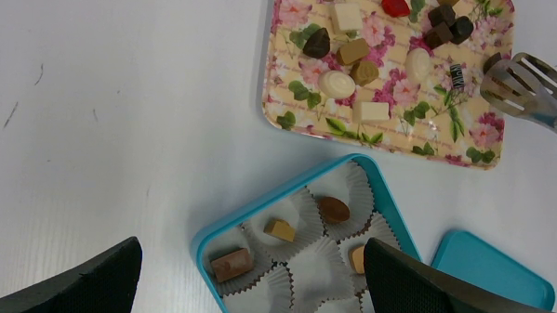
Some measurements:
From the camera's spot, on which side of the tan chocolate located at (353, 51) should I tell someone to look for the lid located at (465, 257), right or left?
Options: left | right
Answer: right
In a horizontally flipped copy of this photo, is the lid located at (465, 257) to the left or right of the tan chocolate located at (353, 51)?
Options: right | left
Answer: left
